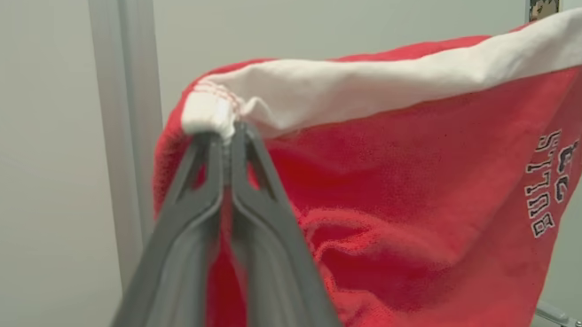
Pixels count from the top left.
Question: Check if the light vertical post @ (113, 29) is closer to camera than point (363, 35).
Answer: yes

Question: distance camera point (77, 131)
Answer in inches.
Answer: 15.6 in

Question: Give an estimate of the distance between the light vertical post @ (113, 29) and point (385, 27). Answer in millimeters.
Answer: 453 mm

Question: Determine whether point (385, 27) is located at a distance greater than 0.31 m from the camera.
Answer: yes

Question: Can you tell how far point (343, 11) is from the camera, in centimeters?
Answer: 64.0 cm

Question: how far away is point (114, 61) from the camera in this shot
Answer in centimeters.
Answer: 41.2 cm

